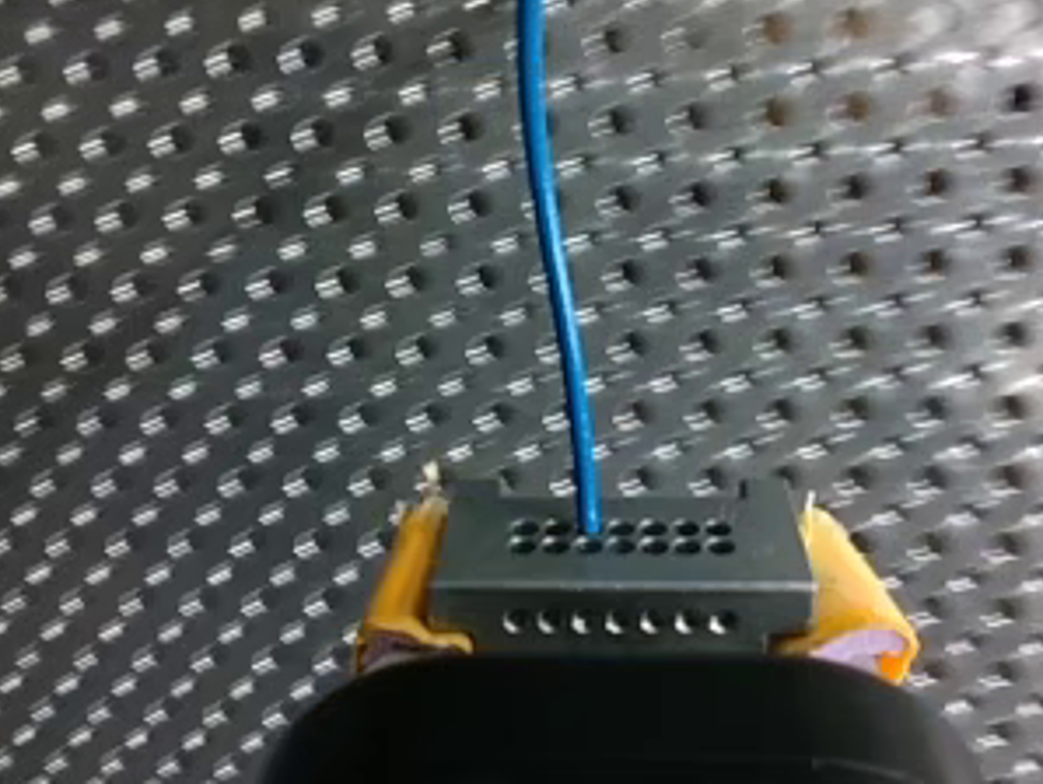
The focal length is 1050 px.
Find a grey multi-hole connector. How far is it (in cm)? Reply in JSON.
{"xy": [691, 575], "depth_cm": 11.2}
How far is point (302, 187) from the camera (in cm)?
28.5
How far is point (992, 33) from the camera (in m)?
0.26
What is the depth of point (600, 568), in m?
0.11
